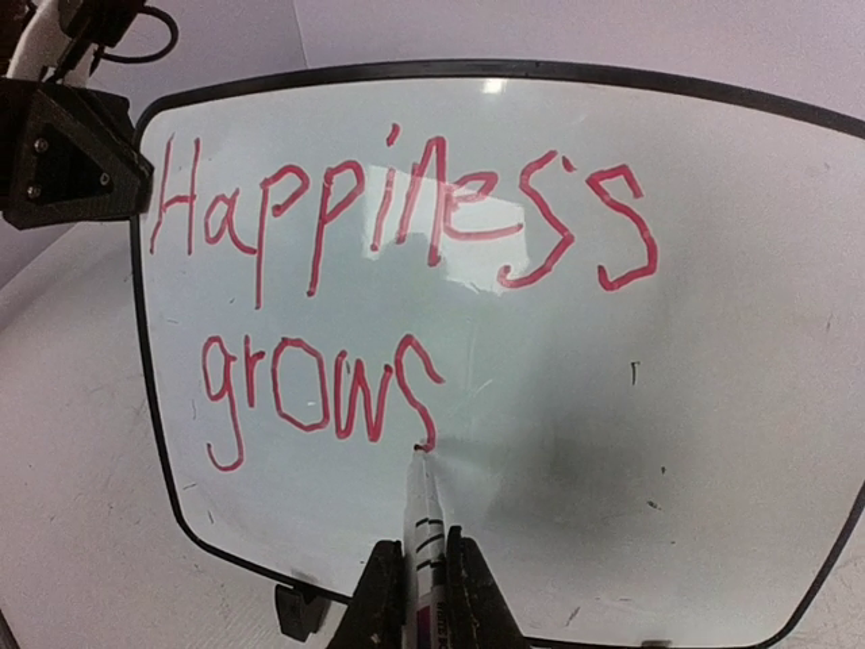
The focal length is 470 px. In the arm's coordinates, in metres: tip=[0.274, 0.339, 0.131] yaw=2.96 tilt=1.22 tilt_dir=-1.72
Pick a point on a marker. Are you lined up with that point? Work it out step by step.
Marker: at (425, 519)
Where the gripper would land, going straight down: (453, 624)
Error right in the picture ≈ -0.002 m
Error up in the picture ≈ 0.009 m
Picture right, in the arm's axes = (cos(yaw), sin(yaw)) = (cos(2.96), sin(2.96)) = (-0.984, 0.181)
Picture up, in the arm's axes = (-sin(yaw), cos(yaw)) = (-0.181, -0.984)
Move = error right * picture right + error up * picture up = -0.002 * (-0.984, 0.181) + 0.009 * (-0.181, -0.984) = (0.000, -0.009) m
New position = tip + move = (0.274, 0.339) + (0.000, -0.009) = (0.274, 0.330) m
Length of the move = sqrt(0.000^2 + (-0.009)^2) = 0.009 m
Lined up (within 0.02 m)? 0.009 < 0.02, so yes
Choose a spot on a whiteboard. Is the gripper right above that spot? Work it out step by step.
Whiteboard: at (587, 290)
Where the gripper would land, going straight down: (453, 624)
Error right in the picture ≈ 0.045 m
Error up in the picture ≈ 0.063 m
Picture right, in the arm's axes = (cos(yaw), sin(yaw)) = (cos(2.96), sin(2.96)) = (-0.984, 0.181)
Picture up, in the arm's axes = (-sin(yaw), cos(yaw)) = (-0.181, -0.984)
Move = error right * picture right + error up * picture up = 0.045 * (-0.984, 0.181) + 0.063 * (-0.181, -0.984) = (-0.056, -0.054) m
New position = tip + move = (0.274, 0.339) + (-0.056, -0.054) = (0.218, 0.285) m
Length of the move = sqrt((-0.056)^2 + (-0.054)^2) = 0.078 m
Lined up (within 0.02 m)? 0.078 >= 0.02, so no
